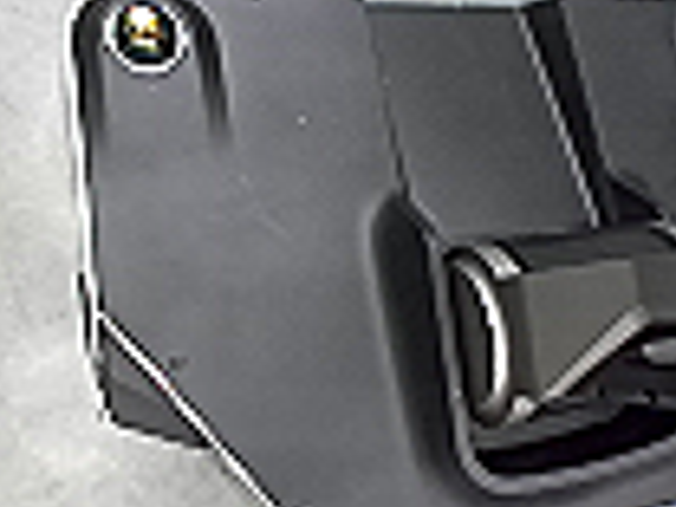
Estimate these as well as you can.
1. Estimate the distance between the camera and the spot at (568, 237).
15.6 inches
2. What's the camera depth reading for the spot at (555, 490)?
16.5 inches
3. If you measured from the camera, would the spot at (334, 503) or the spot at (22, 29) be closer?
The spot at (334, 503)
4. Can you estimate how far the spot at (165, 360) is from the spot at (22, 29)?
20.5 inches
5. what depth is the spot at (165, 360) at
15.5 inches
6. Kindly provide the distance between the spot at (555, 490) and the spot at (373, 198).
10.1 inches
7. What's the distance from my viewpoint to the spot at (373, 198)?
17.6 inches
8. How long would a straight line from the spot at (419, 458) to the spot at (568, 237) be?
7.3 inches
